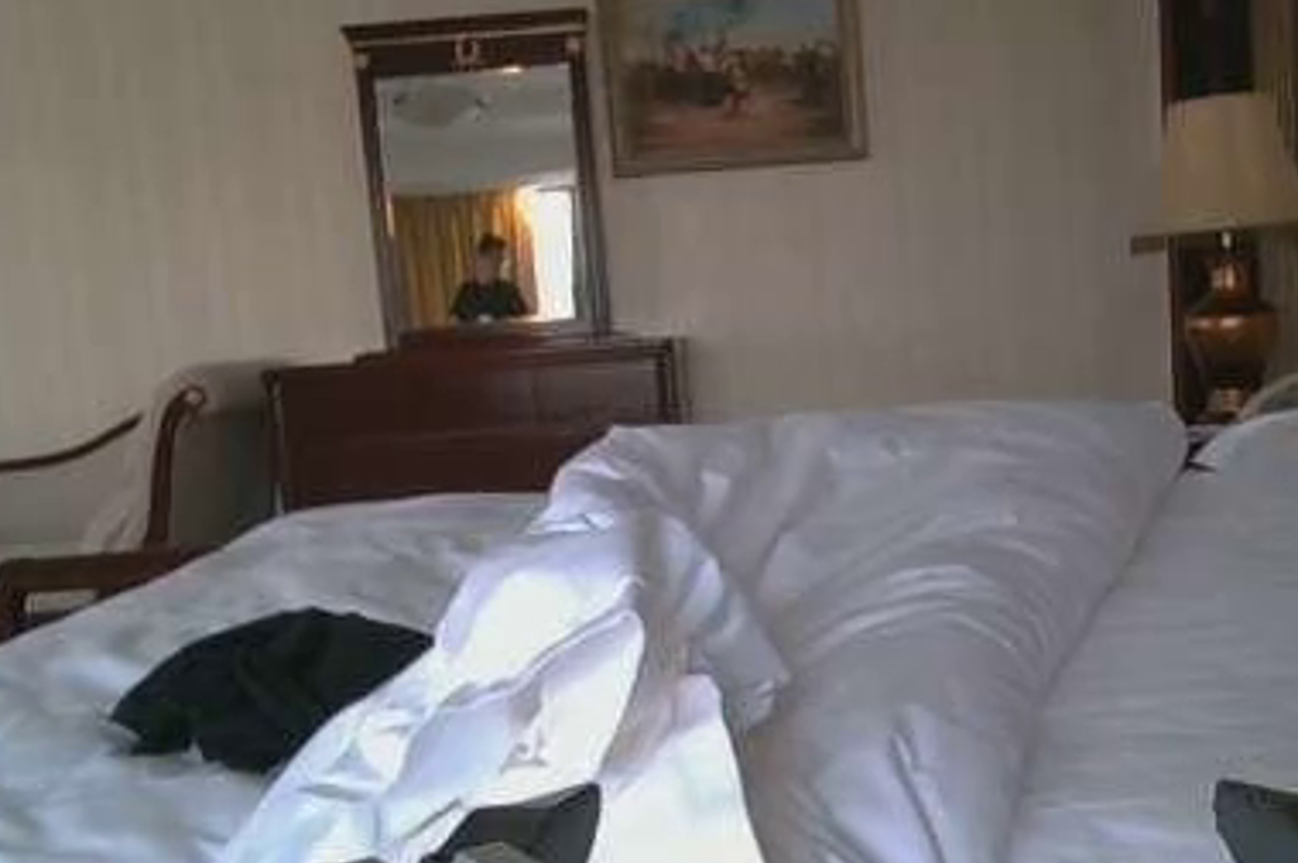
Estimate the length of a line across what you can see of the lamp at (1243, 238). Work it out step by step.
True span ≈ 57.4 cm
Edge pixels: (1209, 98), (1272, 351)
Apparent span = √((1272 − 1209)² + (351 − 98)²) = 261 px
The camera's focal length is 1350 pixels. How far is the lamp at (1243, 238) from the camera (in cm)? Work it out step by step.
Distance from the camera = focal length × true span / apparent span = 1350 × 57.4 / 261 = 296.9 cm
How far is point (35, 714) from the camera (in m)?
1.138
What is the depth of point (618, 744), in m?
0.681
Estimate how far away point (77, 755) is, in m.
1.022
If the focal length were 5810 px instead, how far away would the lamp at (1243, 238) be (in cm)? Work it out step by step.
Distance from the camera = focal length × true span / apparent span = 5810 × 57.4 / 261 = 1277.8 cm
